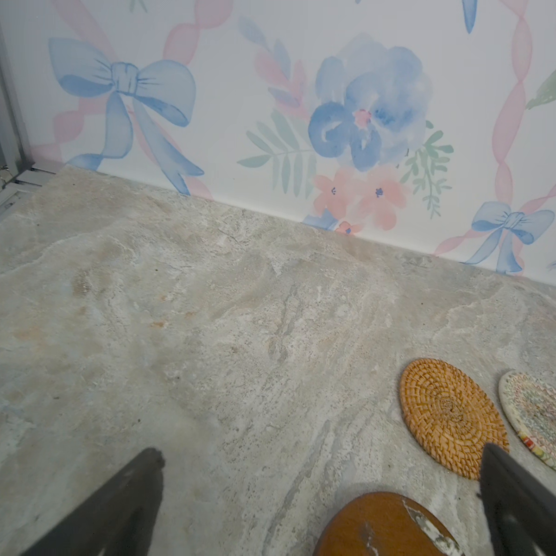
Gripper-view vertical move to the scuffed disc seen at (383, 525) = down
the scuffed disc seen at (383, 525) along-axis offset from the jaw tips = 5 cm
lateral correction for the scuffed disc seen at (383, 525) = right
